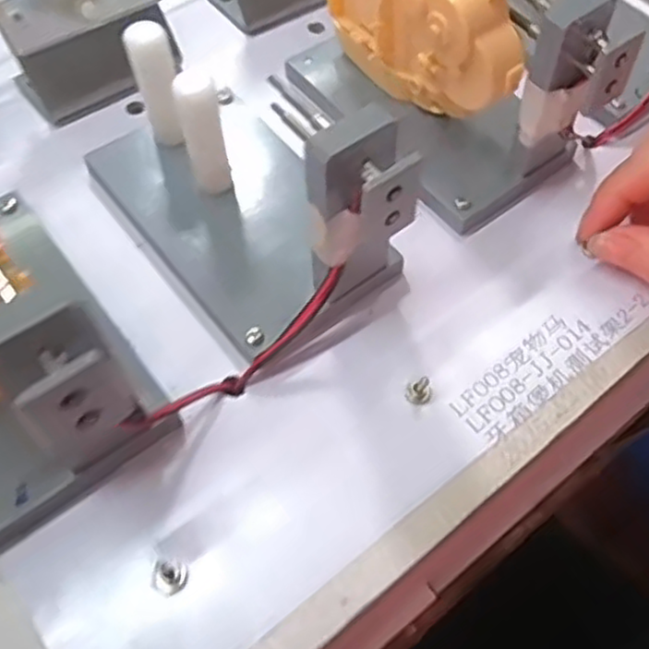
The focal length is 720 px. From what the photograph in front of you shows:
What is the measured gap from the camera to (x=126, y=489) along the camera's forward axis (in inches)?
9.27

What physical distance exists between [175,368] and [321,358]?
5.0 centimetres

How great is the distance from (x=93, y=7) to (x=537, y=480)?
10.64 inches

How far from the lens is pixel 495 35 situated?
0.251 m

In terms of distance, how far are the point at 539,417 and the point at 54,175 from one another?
213 mm

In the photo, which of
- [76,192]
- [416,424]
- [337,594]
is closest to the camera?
[337,594]

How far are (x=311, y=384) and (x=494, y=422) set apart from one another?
6.5 centimetres

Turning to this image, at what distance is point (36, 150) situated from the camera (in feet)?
1.026

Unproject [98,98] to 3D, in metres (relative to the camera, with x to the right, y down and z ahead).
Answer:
(-0.098, -0.099, 0.324)

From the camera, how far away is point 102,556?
22.6cm

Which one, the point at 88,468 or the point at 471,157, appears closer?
the point at 88,468

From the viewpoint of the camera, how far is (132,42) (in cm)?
26.5

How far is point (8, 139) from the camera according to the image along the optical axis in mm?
319

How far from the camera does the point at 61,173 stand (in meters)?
0.304

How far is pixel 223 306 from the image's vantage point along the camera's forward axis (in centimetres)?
26.6

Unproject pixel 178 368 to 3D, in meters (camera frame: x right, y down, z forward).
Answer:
(-0.050, 0.015, 0.257)

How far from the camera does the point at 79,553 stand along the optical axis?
0.226 meters

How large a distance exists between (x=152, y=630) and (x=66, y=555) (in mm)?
35

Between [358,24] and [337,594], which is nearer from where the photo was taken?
[337,594]

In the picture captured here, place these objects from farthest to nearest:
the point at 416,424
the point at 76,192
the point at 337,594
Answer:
the point at 76,192 → the point at 416,424 → the point at 337,594

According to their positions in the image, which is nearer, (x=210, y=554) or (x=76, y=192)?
(x=210, y=554)

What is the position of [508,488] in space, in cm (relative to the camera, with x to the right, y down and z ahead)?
(7.8, 7.0, 30.2)

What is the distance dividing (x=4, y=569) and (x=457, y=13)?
22.8 cm
